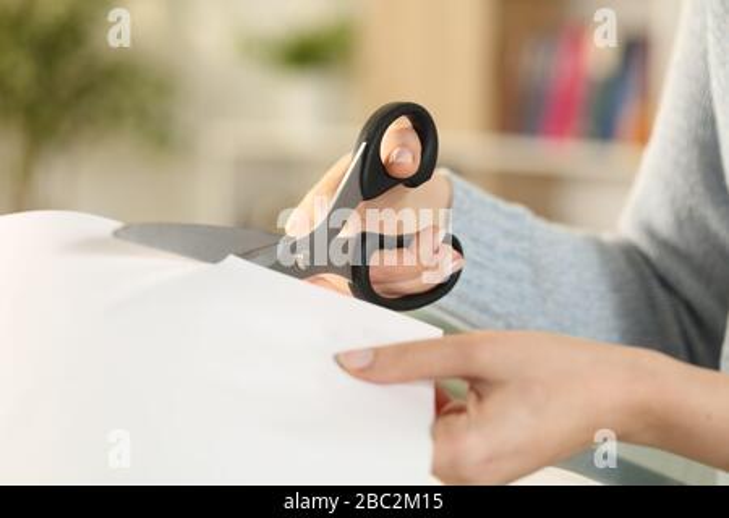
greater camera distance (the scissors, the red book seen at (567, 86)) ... The red book.
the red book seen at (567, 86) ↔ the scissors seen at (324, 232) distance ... 2.40 m.
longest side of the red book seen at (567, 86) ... 0.22 m.
